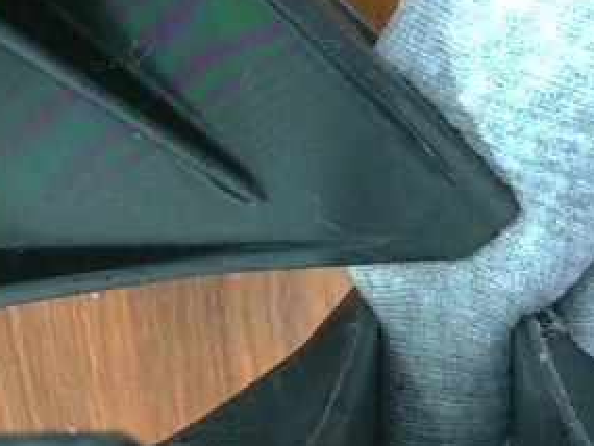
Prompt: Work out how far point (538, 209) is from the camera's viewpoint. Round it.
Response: 11cm

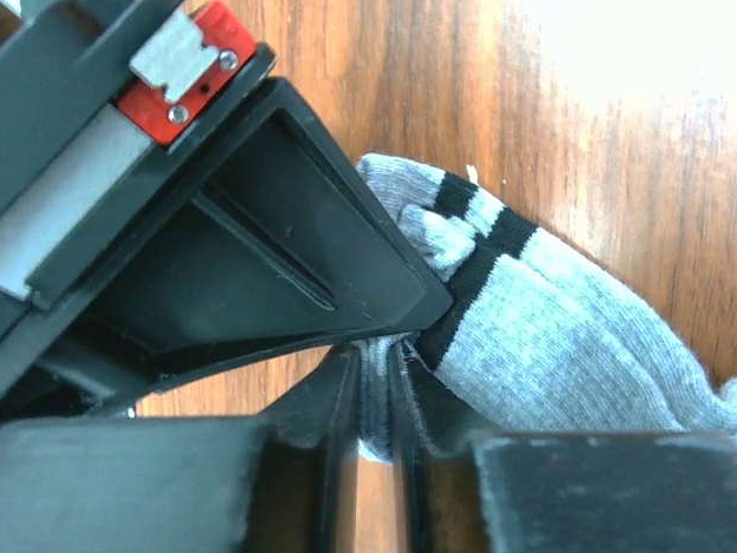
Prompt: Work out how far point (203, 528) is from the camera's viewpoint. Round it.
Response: 3cm

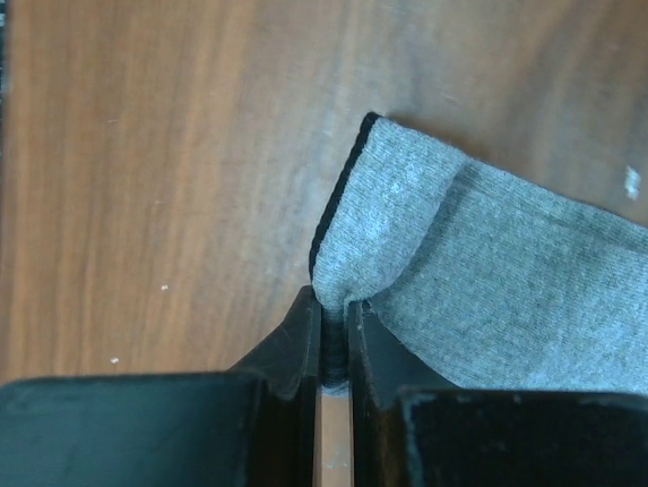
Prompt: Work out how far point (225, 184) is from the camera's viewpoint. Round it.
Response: 16cm

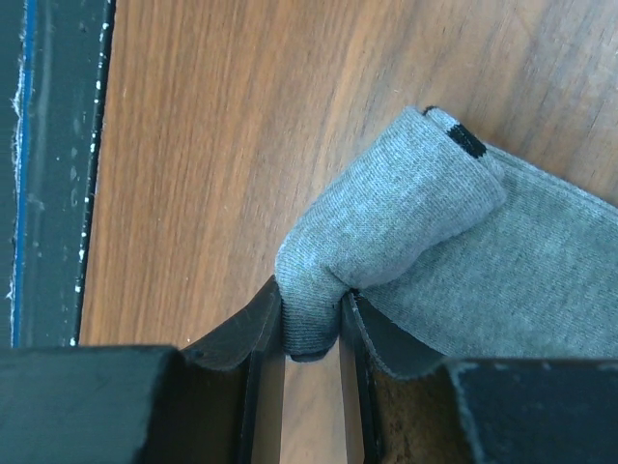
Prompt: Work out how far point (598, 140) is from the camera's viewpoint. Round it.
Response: 11cm

